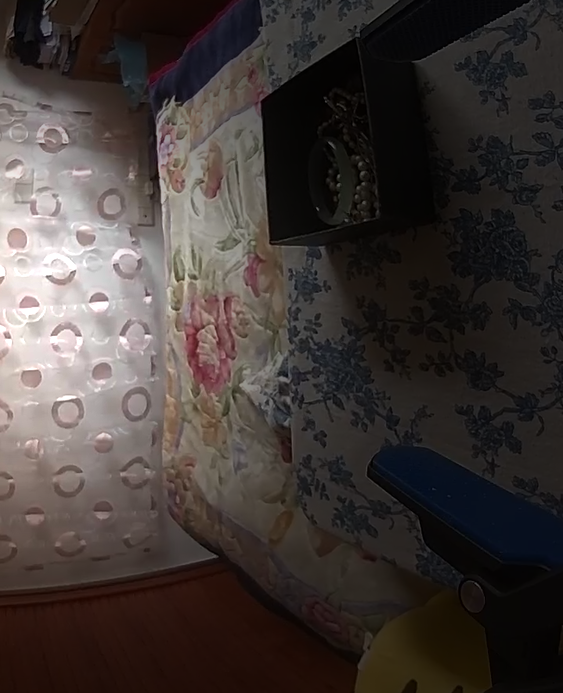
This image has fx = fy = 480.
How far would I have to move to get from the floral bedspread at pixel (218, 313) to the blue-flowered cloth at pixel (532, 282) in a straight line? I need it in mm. 1019 millimeters
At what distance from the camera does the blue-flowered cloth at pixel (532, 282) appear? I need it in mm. 257 millimeters
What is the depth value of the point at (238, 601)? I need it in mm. 1132 millimeters
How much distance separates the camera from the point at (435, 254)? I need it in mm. 316 millimeters
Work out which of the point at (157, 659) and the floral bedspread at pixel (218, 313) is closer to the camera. the point at (157, 659)
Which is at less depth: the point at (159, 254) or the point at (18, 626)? the point at (18, 626)
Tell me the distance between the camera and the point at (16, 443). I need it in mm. 1852 millimeters
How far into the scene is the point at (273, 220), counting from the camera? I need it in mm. 380 millimeters
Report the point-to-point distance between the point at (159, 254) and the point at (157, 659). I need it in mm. 1784 millimeters
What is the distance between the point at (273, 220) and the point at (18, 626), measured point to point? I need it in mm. 1145 millimeters
